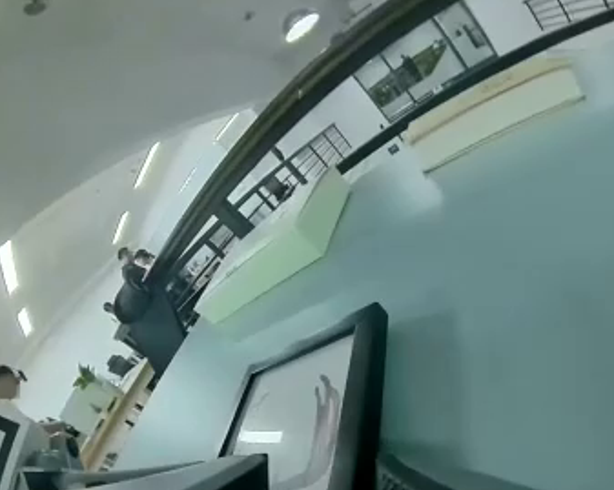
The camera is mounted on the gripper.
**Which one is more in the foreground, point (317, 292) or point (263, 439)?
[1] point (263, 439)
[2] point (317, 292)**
1

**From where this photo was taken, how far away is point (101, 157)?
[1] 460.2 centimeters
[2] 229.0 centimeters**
2

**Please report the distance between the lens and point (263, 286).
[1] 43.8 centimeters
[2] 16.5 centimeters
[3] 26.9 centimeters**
1

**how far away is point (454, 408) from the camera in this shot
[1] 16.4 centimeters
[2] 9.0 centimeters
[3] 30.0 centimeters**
2

